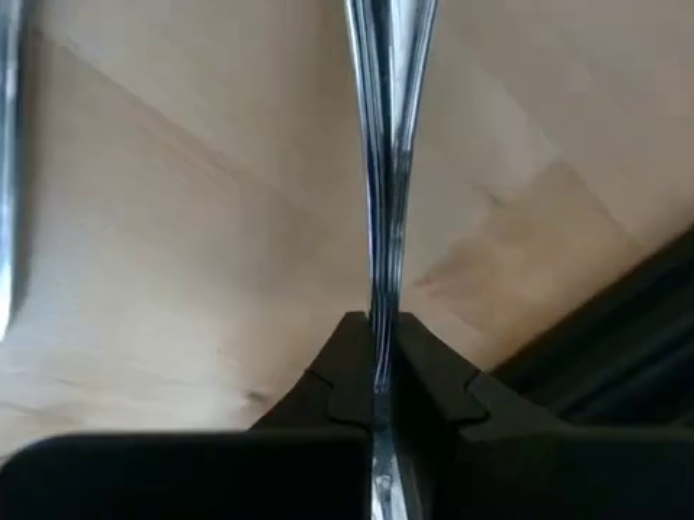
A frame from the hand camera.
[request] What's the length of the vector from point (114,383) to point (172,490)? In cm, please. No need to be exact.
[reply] roughly 11cm
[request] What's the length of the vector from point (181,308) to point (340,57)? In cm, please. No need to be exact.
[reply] roughly 7cm
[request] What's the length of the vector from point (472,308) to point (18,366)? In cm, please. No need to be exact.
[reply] roughly 13cm
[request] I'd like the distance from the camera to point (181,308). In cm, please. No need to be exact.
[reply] roughly 12cm
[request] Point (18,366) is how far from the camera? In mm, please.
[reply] roughly 120mm
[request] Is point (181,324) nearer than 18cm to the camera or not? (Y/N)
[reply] Y
